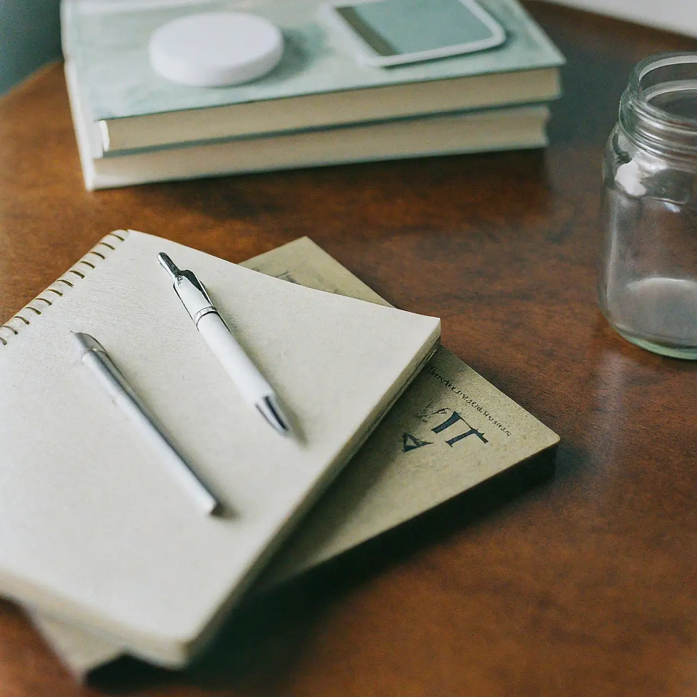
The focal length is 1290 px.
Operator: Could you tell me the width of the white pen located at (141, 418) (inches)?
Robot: 0.4 inches
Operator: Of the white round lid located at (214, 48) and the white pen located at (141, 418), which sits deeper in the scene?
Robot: The white round lid
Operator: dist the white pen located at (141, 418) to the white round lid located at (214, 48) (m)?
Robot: 0.355 metres
